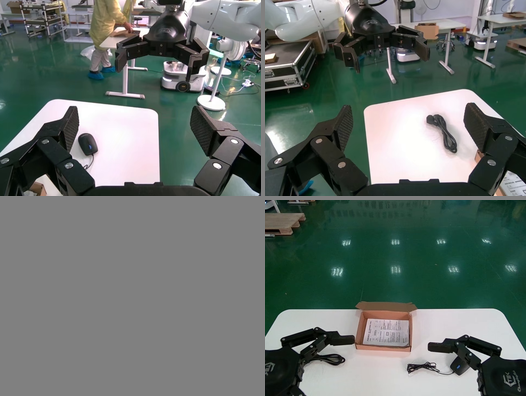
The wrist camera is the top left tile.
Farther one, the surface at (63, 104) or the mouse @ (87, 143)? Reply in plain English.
Of the surface at (63, 104) and the mouse @ (87, 143), the one sitting further away is the surface at (63, 104).
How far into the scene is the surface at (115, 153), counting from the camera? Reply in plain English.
The distance between the camera and the surface at (115, 153) comes out to 68.4 centimetres.
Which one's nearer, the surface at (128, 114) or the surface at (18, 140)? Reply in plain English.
The nearer to the camera, of the surface at (128, 114) and the surface at (18, 140), is the surface at (18, 140).
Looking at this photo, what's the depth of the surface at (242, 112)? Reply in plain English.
The distance from the camera to the surface at (242, 112) is 233.3 centimetres.
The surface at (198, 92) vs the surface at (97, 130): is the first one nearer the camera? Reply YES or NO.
NO
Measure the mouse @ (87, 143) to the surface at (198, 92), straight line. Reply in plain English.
The Euclidean distance from the mouse @ (87, 143) to the surface at (198, 92) measures 251.5 centimetres.
